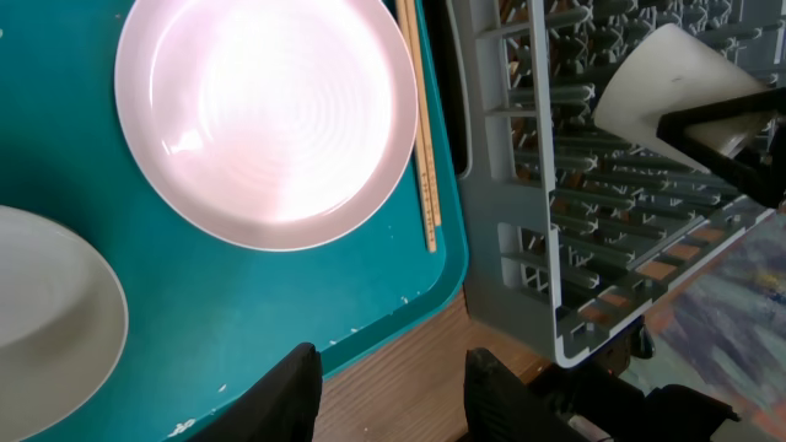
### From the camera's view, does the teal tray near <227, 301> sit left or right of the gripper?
left

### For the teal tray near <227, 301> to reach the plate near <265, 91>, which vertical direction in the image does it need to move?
up

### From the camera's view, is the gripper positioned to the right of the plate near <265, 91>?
yep

